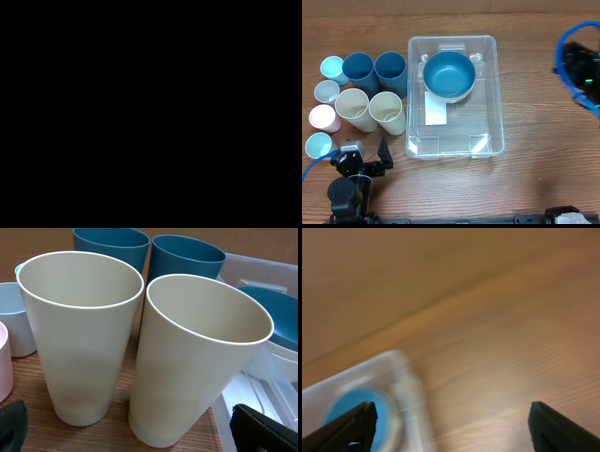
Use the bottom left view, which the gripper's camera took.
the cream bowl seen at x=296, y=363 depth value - 10.3 inches
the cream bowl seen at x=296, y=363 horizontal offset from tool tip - Right 8.3 inches
